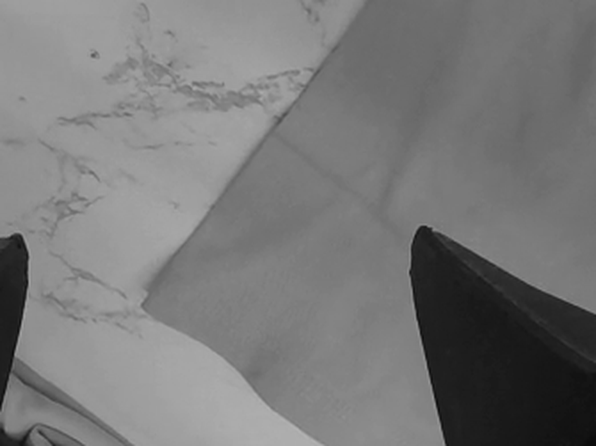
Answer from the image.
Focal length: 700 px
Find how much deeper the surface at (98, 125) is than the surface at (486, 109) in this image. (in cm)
~4 centimeters
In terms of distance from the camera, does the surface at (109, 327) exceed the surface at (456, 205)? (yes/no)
yes
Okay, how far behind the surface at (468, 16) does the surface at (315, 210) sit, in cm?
~4 centimeters
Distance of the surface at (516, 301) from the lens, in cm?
~11 centimeters
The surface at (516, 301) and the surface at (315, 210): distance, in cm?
~14 centimeters
